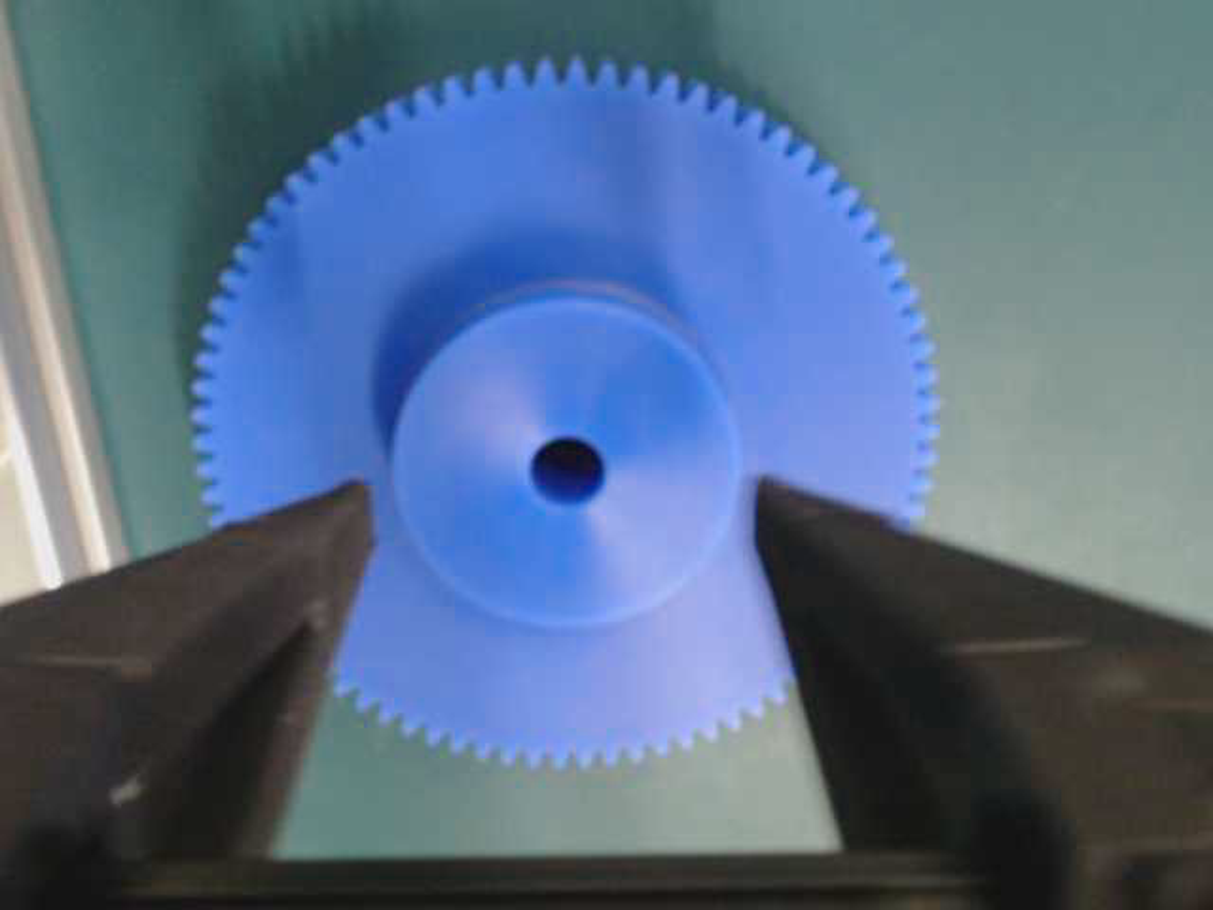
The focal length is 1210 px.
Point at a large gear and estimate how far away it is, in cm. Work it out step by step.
Location: (571, 571)
Edges: (343, 690), (772, 121)
Size in pixels = √((772 - 343)² + (690 - 121)²) = 713 px
True size ≈ 12.6 cm
Depth = focal length × true size / size in pixels = 1210 × 12.6 / 713 = 21.4 cm
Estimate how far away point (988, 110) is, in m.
0.203
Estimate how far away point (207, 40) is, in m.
0.197
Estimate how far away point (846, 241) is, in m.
0.197
